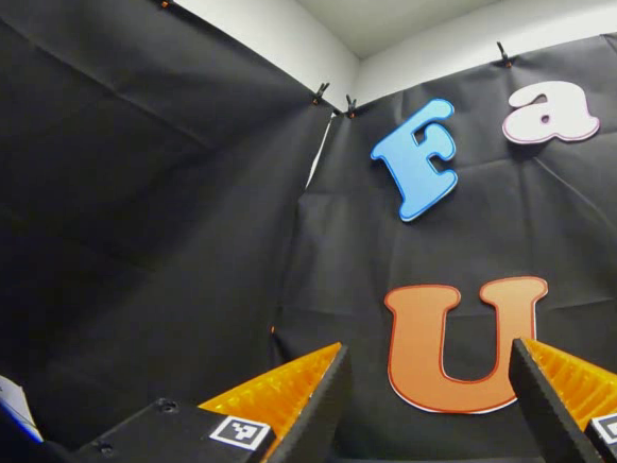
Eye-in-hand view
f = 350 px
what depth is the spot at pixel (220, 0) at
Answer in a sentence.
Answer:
The estimated depth of the spot at pixel (220, 0) from the camera is 0.951 meters.
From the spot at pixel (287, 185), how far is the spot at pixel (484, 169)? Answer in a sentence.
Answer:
Between the spot at pixel (287, 185) and the spot at pixel (484, 169), the distance is 0.507 meters.
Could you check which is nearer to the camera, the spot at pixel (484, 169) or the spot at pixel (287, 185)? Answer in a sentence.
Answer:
Weighing the spot at pixel (484, 169) against the spot at pixel (287, 185) for camera distance, the nearer is the spot at pixel (484, 169).
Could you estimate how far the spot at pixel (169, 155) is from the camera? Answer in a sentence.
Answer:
From the lens, the spot at pixel (169, 155) is about 0.732 meters away.
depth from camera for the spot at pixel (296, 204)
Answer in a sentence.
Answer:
The range from the camera to the spot at pixel (296, 204) is 0.894 meters.
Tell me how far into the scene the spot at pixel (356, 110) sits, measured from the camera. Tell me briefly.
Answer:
The depth of the spot at pixel (356, 110) is 1.025 meters.
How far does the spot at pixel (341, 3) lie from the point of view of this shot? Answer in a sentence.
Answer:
The estimated depth of the spot at pixel (341, 3) from the camera is 1.168 meters.
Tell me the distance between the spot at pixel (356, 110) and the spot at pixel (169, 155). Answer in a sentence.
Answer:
A straight line from the spot at pixel (356, 110) to the spot at pixel (169, 155) would be 0.619 meters long.
